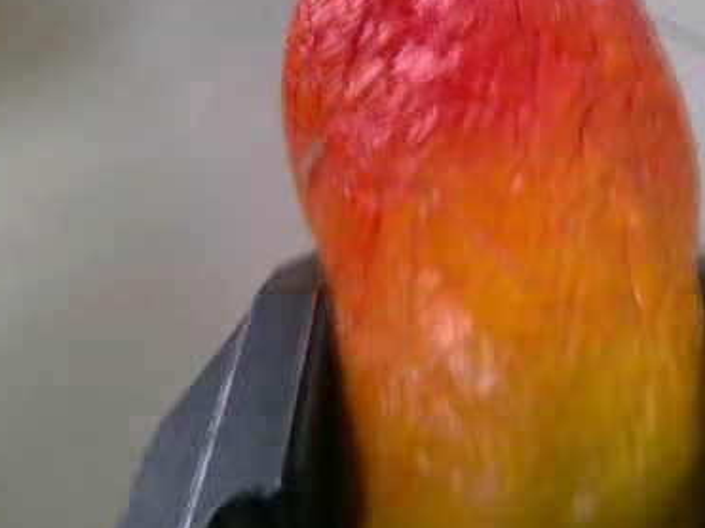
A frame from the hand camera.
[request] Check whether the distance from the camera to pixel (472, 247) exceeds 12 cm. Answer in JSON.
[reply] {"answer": false}
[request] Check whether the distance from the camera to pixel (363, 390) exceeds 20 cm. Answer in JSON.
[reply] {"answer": false}
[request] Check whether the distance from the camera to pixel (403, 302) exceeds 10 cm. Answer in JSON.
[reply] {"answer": false}
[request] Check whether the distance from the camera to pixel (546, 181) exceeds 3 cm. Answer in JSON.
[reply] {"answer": true}
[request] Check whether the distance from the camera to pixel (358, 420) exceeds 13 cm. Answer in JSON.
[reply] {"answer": false}
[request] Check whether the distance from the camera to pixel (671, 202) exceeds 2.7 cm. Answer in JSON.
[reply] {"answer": true}
